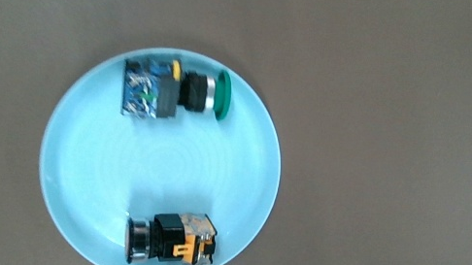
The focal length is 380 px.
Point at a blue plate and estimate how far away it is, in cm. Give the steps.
Location: (113, 166)
Opposite edges: (40, 165), (280, 165)
Size in the image = 280 - 40 = 240 px
True size ~ 18.5 cm
Distance from the camera = focal length * true size / size in the image = 380 * 18.5 / 240 = 29.3 cm
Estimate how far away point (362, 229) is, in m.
0.350
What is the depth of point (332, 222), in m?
0.344
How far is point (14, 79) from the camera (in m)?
0.281
